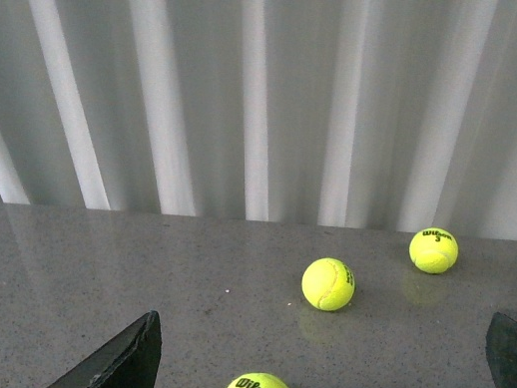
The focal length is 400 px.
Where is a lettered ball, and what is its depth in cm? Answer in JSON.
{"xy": [434, 244], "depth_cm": 57.1}
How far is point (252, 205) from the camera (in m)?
0.709
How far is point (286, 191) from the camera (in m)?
0.691
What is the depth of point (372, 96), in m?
0.587
